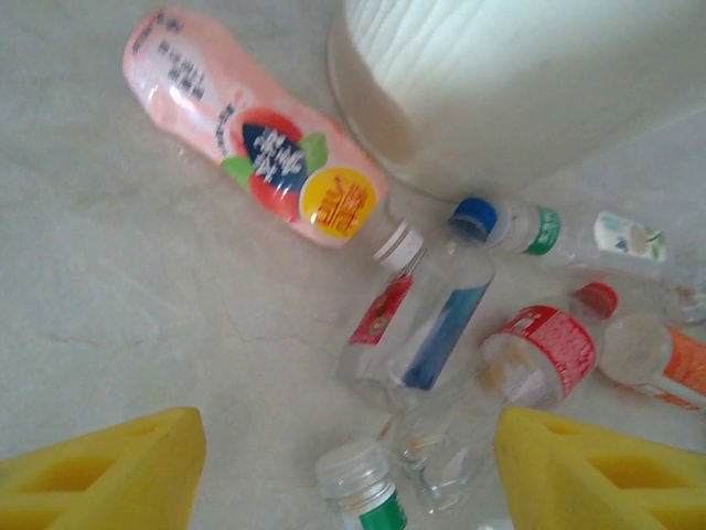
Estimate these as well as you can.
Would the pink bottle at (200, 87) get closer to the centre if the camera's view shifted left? yes
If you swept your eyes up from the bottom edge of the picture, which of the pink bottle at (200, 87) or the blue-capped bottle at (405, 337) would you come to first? the blue-capped bottle
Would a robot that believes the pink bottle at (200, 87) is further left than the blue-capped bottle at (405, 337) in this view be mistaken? no
